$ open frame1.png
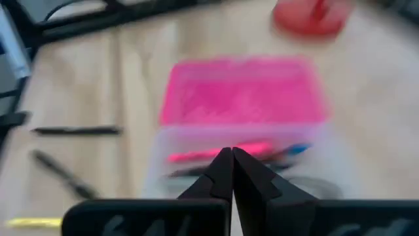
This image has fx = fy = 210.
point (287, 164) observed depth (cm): 25.6
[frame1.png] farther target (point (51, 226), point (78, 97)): point (78, 97)
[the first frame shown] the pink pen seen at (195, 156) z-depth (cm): 26.8
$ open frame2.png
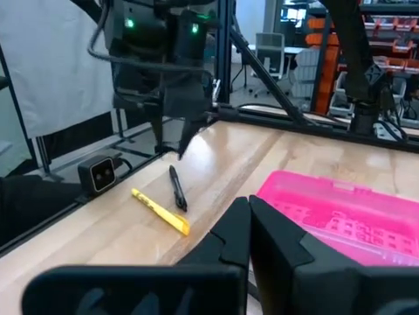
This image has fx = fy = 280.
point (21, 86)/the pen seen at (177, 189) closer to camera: pen seen at (177, 189)
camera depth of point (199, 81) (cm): 37.6
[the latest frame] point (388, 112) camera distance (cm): 58.3
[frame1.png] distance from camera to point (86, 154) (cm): 27.9
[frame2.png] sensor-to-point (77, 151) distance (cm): 218.6
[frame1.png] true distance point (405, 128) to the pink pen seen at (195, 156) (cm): 27.8
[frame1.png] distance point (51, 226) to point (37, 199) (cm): 4.6
